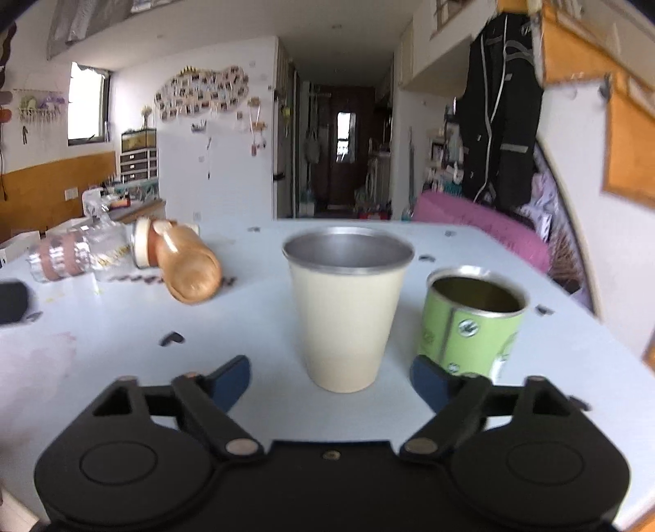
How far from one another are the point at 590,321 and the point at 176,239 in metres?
0.532

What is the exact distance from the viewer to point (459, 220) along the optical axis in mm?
824

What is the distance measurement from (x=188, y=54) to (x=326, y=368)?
9.710ft

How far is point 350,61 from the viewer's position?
8.543 feet

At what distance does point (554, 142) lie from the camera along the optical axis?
52.8cm

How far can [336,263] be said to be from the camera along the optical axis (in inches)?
8.35

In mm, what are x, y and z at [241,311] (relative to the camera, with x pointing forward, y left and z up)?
(310, 98, -29)

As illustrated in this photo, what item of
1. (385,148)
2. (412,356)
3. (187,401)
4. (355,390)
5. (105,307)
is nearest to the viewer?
(187,401)

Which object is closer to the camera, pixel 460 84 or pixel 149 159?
pixel 460 84

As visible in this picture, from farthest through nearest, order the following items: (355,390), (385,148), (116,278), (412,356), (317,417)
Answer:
(385,148) > (116,278) > (412,356) > (355,390) > (317,417)

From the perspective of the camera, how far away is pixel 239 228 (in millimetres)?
608

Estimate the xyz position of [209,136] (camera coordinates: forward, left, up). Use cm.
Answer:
(222.7, 106.5, 126.1)

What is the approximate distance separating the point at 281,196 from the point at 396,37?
1807mm

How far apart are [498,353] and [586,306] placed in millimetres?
535

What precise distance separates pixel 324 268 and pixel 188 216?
9.138 ft

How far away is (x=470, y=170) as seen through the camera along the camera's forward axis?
3.002 feet

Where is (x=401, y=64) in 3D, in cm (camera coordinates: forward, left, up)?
(188.6, -52.7, 171.9)

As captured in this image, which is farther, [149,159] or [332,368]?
[149,159]

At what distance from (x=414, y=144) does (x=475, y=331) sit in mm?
2364

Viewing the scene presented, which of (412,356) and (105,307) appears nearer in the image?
(412,356)

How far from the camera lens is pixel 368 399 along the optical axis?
0.205 m

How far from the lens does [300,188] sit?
12.855 ft

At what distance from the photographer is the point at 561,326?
0.929ft
